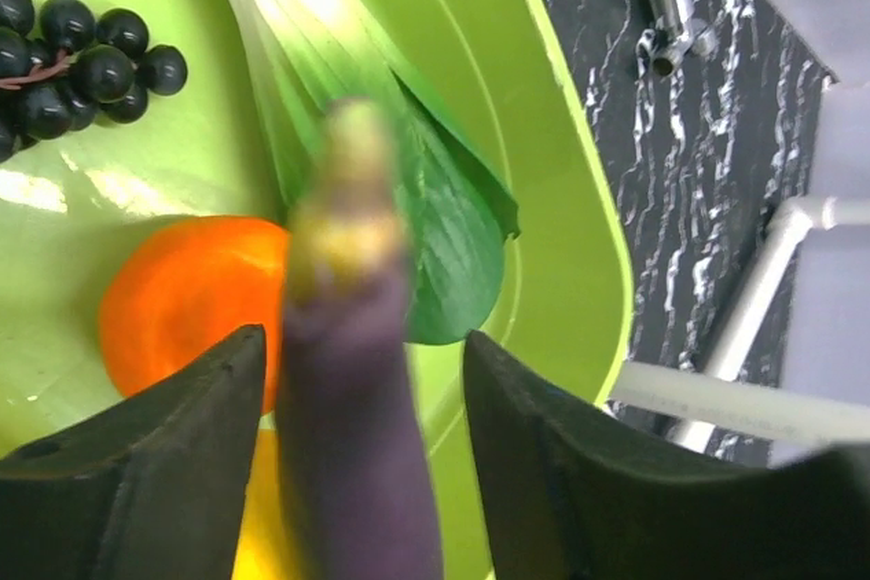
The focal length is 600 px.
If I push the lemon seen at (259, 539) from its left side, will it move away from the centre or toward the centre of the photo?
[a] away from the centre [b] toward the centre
b
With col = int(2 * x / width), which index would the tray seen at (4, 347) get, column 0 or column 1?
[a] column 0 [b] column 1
a
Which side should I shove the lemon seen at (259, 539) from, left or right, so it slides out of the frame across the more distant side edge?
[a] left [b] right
a
